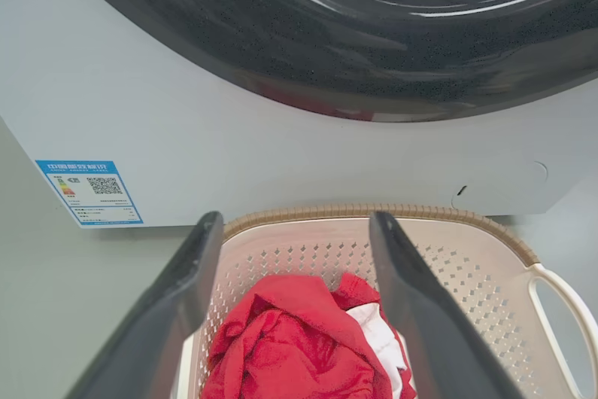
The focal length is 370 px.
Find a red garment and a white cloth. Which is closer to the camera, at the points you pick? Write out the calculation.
Red garment: at (295, 397), depth ≈ 25.8 cm
White cloth: at (374, 327), depth ≈ 32.7 cm
Comparison: 25.8 < 32.7
Answer: red garment
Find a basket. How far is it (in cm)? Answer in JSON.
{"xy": [302, 241], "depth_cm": 33.0}
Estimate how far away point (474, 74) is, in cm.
22.8
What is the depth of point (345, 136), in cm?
31.3
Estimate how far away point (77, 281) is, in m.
0.419
